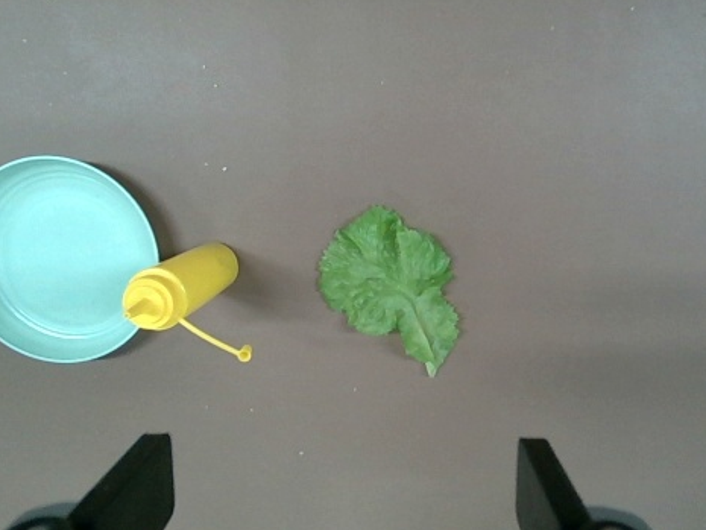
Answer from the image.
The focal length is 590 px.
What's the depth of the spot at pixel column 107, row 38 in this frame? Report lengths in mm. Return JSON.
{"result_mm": 548}
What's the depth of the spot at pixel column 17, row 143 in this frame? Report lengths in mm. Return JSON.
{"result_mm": 576}
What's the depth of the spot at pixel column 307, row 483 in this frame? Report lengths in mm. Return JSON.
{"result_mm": 615}
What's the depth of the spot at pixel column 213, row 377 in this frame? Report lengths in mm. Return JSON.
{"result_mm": 602}
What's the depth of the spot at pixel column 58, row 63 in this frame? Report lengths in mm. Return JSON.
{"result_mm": 556}
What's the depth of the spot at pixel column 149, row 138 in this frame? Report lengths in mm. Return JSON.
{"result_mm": 561}
